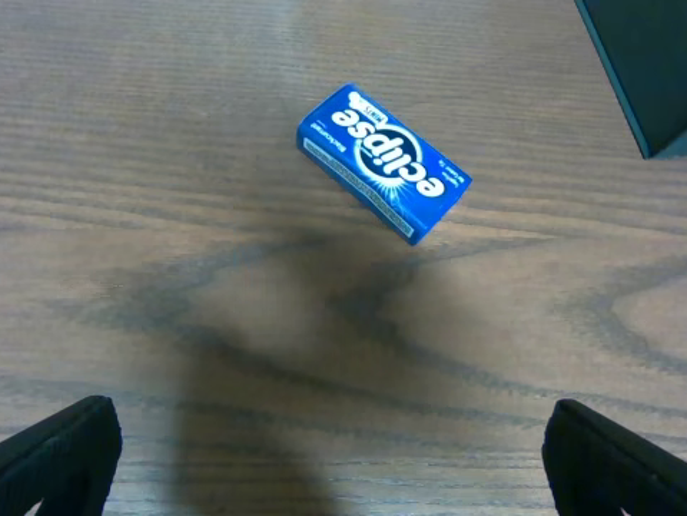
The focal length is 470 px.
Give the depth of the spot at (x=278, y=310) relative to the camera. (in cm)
20
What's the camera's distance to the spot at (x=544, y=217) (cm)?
23
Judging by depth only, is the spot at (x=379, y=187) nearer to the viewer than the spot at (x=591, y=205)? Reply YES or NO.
YES
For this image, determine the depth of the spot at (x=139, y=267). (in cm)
20
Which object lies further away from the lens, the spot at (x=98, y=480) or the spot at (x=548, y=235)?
spot at (x=548, y=235)
